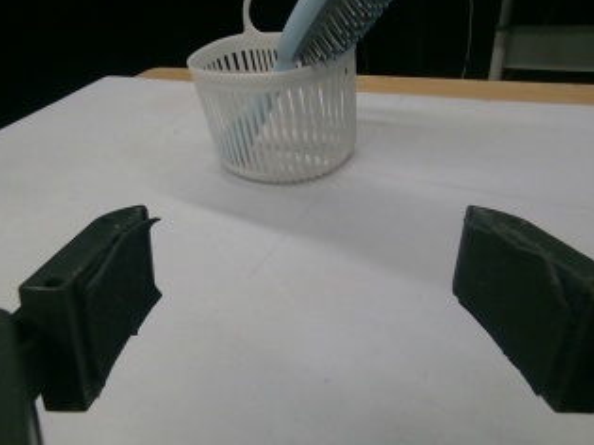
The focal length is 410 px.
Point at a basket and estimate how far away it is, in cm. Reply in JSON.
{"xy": [281, 114], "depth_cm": 28.8}
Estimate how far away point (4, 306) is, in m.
0.277
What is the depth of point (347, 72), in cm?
29.3
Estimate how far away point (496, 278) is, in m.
0.083
